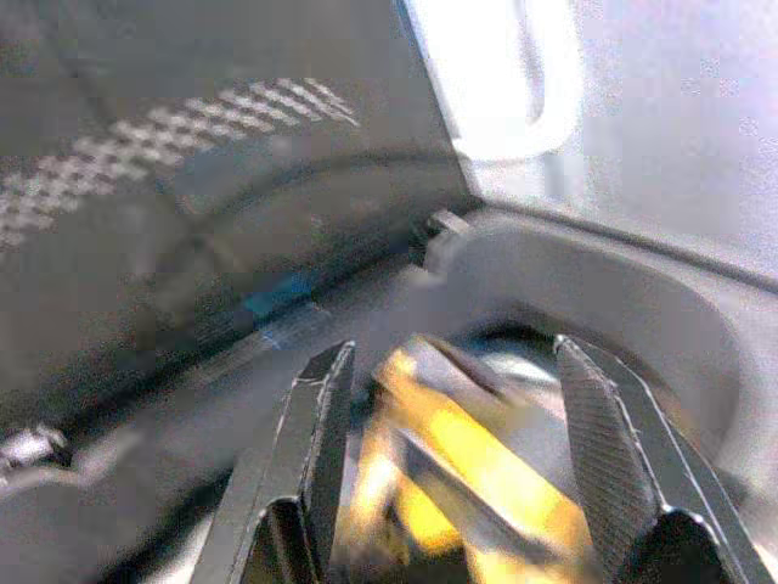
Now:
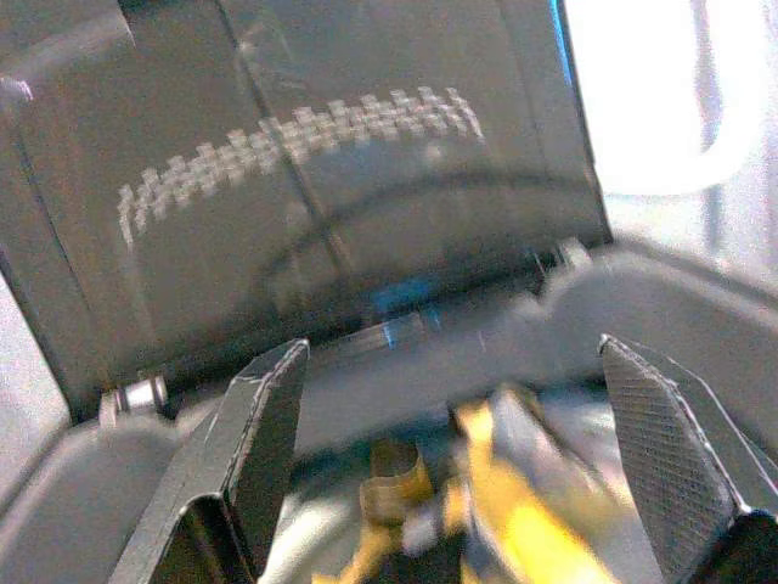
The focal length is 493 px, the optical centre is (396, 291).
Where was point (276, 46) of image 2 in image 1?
[116, 42]
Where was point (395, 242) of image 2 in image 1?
[281, 236]
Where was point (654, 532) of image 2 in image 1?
on the gripper
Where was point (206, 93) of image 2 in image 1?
[38, 98]
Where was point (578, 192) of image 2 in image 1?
[443, 165]
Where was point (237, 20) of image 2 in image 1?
[62, 12]
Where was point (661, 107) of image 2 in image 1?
[497, 79]
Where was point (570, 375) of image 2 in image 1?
[468, 330]
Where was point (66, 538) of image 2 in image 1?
out of view
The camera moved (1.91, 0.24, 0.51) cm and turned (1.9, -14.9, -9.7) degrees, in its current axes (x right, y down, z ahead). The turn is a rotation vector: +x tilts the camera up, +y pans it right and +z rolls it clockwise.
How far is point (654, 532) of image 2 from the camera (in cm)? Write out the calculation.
Match in image 1: it moves with the camera, so can't triangulate
Depth ≈ 8.6 cm
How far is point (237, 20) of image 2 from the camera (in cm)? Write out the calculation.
Match in image 1: (62, 12)
Lens distortion: small
Corrected for the turn = (62, 12) rotated by (-1.9, 14.9, 9.7) degrees = (269, 28)
Shift in x = 269 − 237 = 32 px
Pixels from centre = 269 − 396 = -127 px
Depth = (focal length × move right − pixels from centre × move ahead) ÷ shift = (493 × 1.91 − (-127) × 0.51) ÷ 32 = (941.63 − (-64.77)) ÷ 32 = 1006.4 ÷ 32 = 31.4 cm
